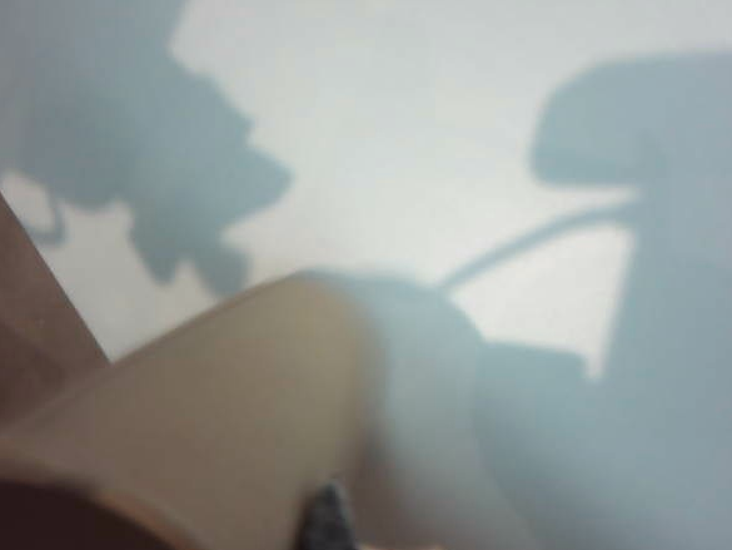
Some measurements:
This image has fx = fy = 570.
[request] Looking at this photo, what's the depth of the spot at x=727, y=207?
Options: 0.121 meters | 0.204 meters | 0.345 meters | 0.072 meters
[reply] 0.121 meters
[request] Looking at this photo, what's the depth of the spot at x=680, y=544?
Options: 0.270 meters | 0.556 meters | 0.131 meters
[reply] 0.131 meters
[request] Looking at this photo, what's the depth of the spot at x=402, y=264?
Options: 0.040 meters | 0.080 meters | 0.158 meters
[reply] 0.158 meters
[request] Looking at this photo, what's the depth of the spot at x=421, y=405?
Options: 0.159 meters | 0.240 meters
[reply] 0.159 meters
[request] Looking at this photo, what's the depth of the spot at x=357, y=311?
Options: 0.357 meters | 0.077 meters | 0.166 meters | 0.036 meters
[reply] 0.166 meters
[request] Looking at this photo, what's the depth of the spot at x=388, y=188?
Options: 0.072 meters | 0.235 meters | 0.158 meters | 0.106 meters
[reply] 0.158 meters
